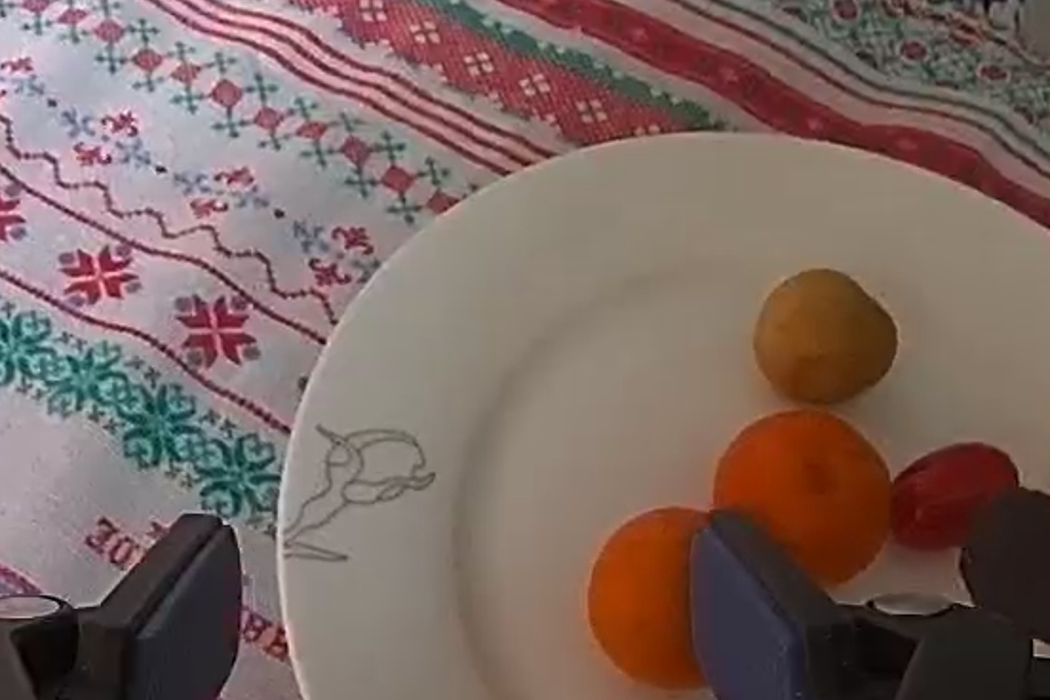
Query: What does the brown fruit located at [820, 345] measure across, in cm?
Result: 2.7 centimetres
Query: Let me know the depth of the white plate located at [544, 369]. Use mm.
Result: 267 millimetres
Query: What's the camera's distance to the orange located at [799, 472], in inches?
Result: 9.2 inches
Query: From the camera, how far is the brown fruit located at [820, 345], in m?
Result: 0.260 metres
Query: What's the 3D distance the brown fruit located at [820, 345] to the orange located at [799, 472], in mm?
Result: 34 millimetres
